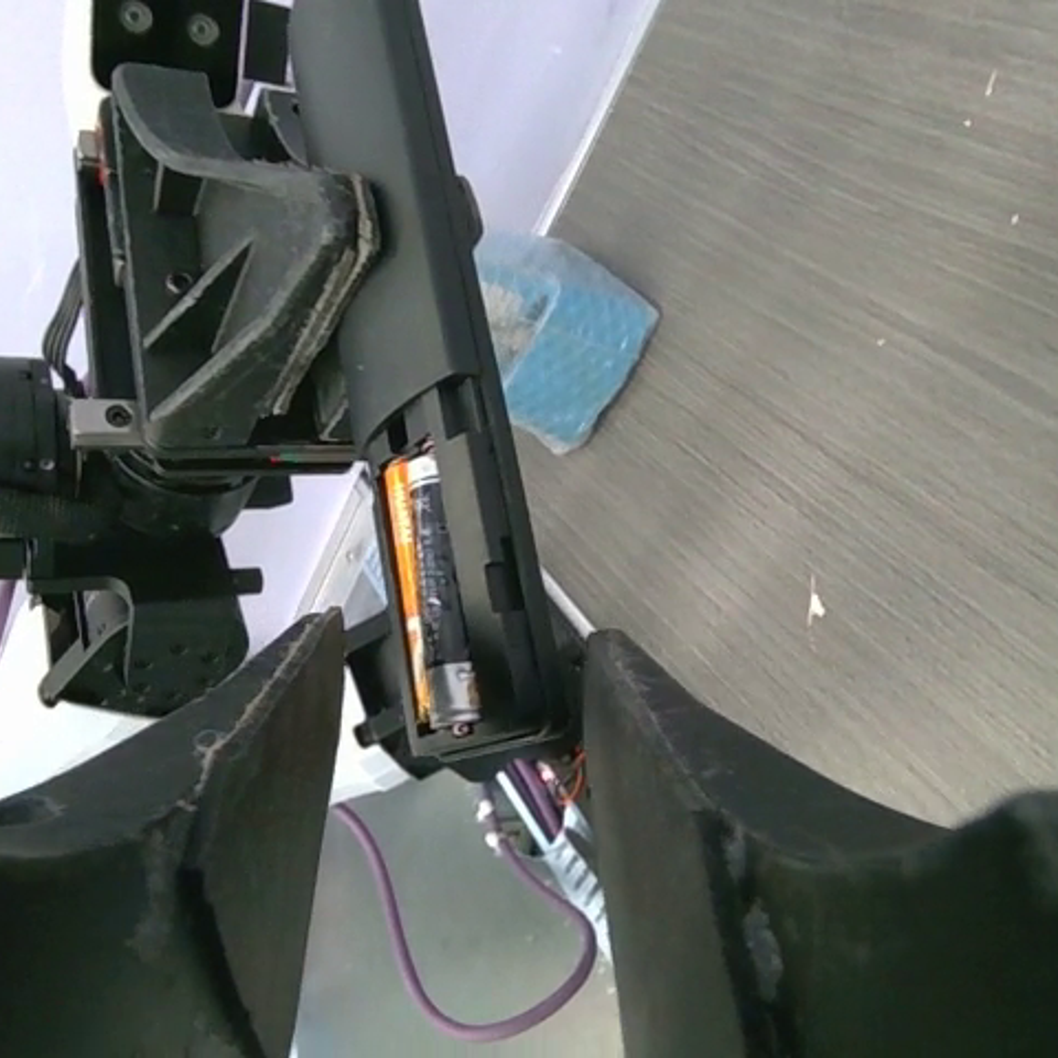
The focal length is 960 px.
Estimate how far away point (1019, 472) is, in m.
0.388
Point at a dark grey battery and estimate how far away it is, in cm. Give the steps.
Pixel: (444, 618)
Edges: (419, 455), (459, 732)
Span in pixels = √((459 - 419)² + (732 - 455)²) = 280 px
Real span ≈ 4.4 cm
Depth = focal length · real span / span in pixels = 960 · 4.4 / 280 = 15.1 cm
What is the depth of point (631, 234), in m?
0.588
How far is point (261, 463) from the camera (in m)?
0.235
